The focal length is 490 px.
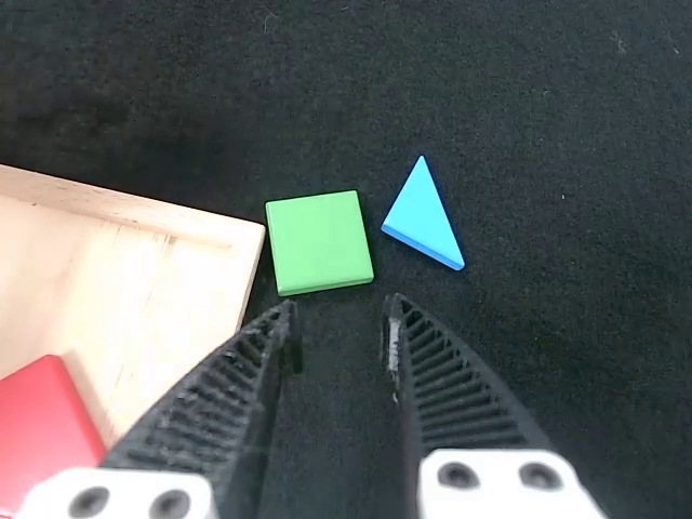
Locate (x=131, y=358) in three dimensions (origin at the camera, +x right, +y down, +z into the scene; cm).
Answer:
(-7.3, 3.7, 17.3)

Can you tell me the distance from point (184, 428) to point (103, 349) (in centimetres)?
10.4

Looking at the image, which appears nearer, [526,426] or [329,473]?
[526,426]

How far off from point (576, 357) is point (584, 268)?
1.39 inches

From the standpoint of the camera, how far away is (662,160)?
0.691ft

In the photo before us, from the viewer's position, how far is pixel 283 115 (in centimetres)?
20.8

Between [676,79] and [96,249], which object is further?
[676,79]

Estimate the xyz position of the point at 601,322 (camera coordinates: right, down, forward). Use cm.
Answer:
(9.9, 2.7, 18.7)

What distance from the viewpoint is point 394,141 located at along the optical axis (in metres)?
0.207

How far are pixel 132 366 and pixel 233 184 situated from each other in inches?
3.04

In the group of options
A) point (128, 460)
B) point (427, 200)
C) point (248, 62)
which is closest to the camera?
point (128, 460)

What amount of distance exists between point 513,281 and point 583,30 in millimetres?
131

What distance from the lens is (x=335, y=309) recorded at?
183 mm

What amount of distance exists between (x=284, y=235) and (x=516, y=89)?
0.124m

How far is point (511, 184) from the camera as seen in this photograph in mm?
203

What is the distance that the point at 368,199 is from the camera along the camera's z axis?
0.648 feet

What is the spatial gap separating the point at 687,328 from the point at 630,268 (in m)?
0.030

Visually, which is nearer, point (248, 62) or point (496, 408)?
point (496, 408)

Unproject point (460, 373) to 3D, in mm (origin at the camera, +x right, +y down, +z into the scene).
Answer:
(26, 26, 105)

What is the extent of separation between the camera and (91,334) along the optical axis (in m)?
0.175

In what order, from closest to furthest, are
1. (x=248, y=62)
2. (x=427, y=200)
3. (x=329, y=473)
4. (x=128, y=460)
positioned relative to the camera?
1. (x=128, y=460)
2. (x=329, y=473)
3. (x=427, y=200)
4. (x=248, y=62)

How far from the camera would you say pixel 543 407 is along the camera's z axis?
176 mm

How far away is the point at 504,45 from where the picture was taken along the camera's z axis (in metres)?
0.226
